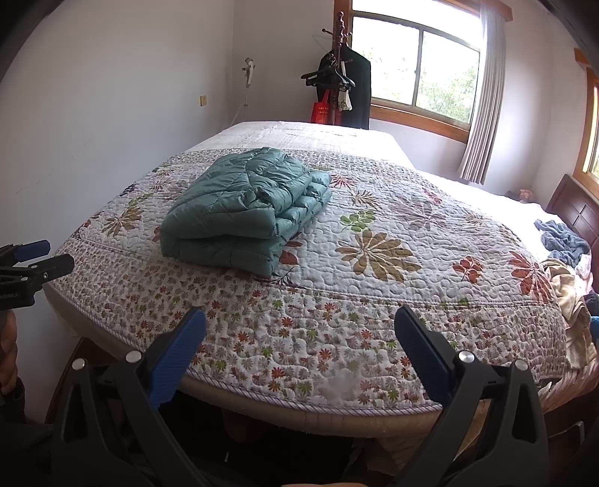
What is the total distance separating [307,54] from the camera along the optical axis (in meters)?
1.510

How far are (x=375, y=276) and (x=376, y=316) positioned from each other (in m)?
0.061

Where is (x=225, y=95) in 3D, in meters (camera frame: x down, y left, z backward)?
(-1.418, 0.712, -1.741)

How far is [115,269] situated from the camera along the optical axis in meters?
0.271

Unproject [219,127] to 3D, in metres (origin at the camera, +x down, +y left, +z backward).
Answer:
(-1.093, 0.758, -1.828)

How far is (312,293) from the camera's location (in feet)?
0.861

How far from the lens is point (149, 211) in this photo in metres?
0.396

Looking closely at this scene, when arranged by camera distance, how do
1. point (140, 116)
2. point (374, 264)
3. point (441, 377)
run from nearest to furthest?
point (441, 377), point (374, 264), point (140, 116)

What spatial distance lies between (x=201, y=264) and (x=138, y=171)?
1.262 m

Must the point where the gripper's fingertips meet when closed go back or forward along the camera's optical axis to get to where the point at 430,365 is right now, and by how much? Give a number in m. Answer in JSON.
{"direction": "back", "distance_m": 0.054}

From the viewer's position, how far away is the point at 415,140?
1889 millimetres

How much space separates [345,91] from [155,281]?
1.793 meters

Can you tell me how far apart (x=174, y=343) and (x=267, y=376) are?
138 millimetres

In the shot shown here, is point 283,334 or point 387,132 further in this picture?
point 387,132

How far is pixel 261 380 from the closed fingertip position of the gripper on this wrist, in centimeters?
11.1

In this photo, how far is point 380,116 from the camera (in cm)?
184.4

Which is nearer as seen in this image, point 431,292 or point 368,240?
point 431,292

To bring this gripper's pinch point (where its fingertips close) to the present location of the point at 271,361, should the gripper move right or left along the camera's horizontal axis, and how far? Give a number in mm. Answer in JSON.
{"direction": "left", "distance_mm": 30}

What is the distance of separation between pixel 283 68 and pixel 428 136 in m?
1.534

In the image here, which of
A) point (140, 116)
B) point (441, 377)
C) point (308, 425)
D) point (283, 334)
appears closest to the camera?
point (441, 377)

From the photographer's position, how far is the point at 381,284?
0.903 ft

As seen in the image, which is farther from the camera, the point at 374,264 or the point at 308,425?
the point at 374,264

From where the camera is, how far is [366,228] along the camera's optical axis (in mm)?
371

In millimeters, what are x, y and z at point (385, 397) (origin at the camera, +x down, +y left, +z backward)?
(141, -78, -168)

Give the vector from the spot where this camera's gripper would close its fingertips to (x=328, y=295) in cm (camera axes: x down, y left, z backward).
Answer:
(2.1, -3.1, -13.2)

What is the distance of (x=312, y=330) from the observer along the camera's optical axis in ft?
0.741

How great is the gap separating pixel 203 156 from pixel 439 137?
2.193 metres
